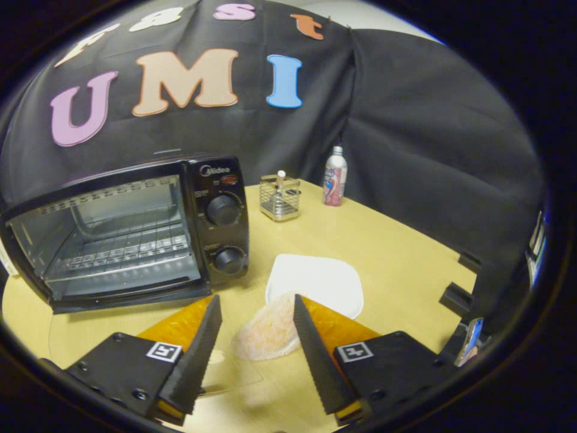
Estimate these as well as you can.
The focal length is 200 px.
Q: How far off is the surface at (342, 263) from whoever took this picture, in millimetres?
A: 312
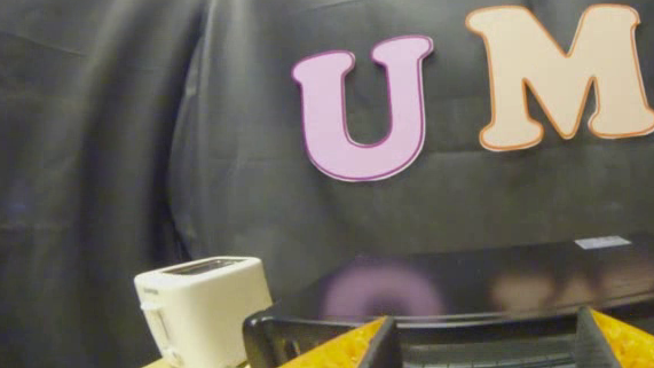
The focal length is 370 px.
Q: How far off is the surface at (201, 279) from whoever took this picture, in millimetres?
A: 457
